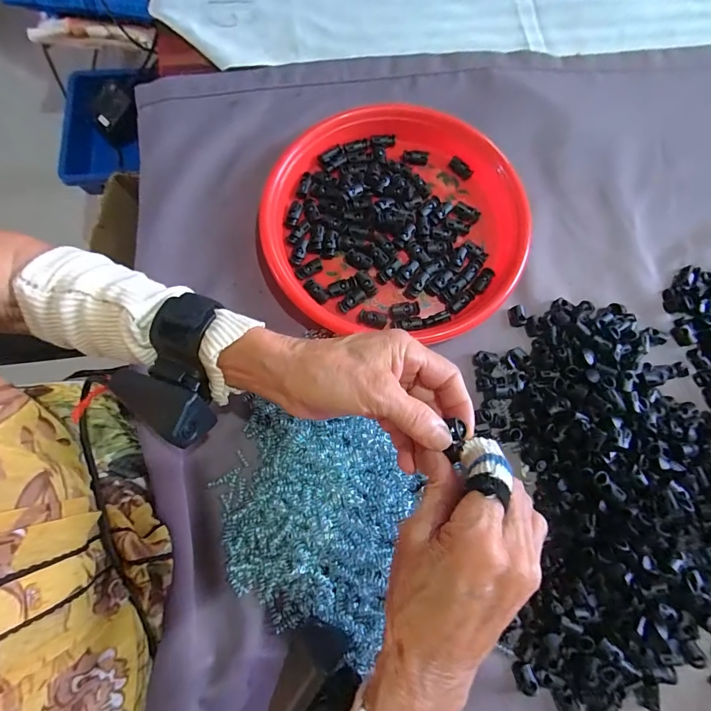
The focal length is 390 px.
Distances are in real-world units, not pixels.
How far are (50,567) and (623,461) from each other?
1.353 ft

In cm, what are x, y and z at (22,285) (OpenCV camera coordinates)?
(-20.9, -4.4, 24.7)

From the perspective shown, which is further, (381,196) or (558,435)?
(381,196)

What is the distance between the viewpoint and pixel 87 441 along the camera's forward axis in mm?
306

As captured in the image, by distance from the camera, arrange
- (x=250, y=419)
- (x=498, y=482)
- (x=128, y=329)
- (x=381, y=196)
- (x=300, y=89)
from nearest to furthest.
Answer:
(x=498, y=482) < (x=128, y=329) < (x=250, y=419) < (x=381, y=196) < (x=300, y=89)

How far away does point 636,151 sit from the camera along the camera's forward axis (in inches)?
17.29

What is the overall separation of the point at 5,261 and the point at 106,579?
0.222m

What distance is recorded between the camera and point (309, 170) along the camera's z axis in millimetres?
415

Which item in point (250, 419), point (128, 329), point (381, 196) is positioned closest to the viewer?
point (128, 329)

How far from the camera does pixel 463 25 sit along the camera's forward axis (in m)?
0.480

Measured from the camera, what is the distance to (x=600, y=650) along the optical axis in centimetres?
30.7

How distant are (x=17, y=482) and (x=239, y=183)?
0.336 m

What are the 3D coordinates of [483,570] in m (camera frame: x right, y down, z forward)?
(0.058, 0.098, 0.179)

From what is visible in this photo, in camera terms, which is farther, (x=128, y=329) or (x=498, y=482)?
(x=128, y=329)

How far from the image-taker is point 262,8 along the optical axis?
0.480 metres

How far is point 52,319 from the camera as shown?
0.854 ft

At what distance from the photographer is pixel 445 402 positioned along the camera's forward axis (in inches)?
9.82

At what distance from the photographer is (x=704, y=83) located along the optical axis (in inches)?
18.45

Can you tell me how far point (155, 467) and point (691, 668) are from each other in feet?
1.540

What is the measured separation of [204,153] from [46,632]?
0.428m

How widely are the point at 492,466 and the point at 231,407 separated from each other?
23.7cm

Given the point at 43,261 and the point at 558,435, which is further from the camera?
the point at 558,435

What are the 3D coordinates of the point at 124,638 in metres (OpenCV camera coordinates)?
(-0.145, 0.178, 0.248)
